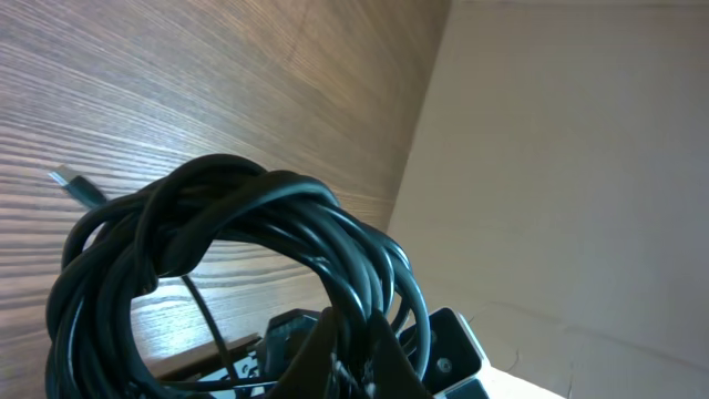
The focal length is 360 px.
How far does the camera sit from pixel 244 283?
43.9 cm

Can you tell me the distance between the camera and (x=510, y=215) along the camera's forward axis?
2.417 feet

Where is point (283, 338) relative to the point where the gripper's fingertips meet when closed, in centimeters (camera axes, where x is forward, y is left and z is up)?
(8.7, 3.6, -3.7)

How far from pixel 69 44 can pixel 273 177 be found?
0.773 feet

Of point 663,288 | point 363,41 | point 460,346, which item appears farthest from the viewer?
point 663,288

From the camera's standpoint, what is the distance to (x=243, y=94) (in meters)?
0.359

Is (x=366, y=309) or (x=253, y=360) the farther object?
(x=253, y=360)

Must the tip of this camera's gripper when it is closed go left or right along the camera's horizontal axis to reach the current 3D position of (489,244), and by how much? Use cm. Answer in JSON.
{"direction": "right", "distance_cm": 28.1}

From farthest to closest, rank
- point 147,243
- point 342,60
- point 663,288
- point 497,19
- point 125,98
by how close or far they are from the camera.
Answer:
1. point 497,19
2. point 663,288
3. point 342,60
4. point 125,98
5. point 147,243

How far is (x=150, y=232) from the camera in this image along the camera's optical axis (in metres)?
0.081

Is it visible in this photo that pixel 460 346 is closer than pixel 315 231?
No

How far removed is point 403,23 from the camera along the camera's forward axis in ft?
2.083

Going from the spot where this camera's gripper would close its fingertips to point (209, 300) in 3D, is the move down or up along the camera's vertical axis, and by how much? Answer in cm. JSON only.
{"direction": "down", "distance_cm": 7.7}

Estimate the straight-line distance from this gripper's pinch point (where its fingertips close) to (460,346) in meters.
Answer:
0.143

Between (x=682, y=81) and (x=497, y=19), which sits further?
(x=497, y=19)

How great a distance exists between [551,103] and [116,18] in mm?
736

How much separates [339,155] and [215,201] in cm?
47.9

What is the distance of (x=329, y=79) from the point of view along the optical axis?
0.483m

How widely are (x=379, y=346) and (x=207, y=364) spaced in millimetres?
424

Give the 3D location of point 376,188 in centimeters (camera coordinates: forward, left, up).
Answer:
(71.9, -4.2, 2.3)

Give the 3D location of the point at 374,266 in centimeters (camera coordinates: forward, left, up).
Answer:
(9.6, -0.5, -1.8)

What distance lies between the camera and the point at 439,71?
2.701 feet

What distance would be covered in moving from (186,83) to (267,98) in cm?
10.0

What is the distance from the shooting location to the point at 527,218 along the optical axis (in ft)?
2.371

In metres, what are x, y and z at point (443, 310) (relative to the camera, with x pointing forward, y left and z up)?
(0.225, -0.056, -0.069)

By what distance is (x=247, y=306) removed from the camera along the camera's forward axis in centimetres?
45.5

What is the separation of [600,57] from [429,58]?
33.1cm
